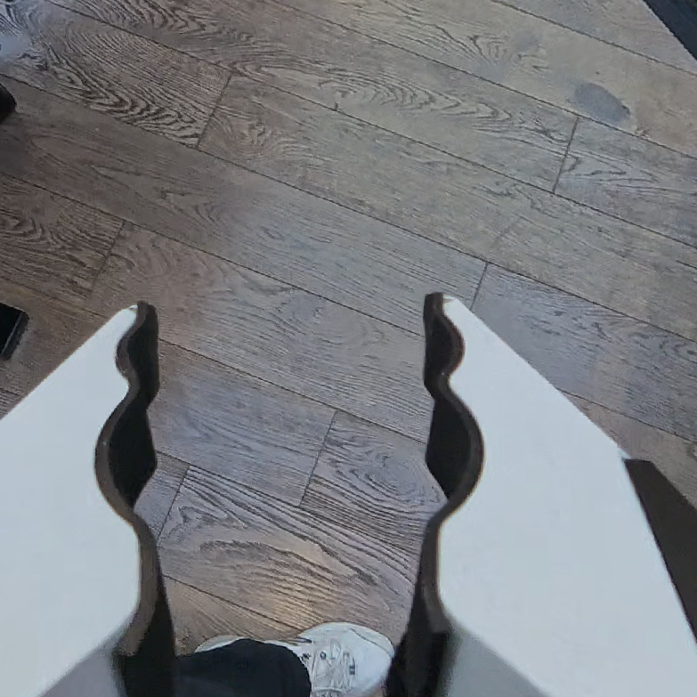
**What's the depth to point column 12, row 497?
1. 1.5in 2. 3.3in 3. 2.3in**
2.

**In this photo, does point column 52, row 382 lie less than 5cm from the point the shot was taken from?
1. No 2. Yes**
1.

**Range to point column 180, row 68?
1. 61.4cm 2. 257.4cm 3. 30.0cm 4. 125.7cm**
4.

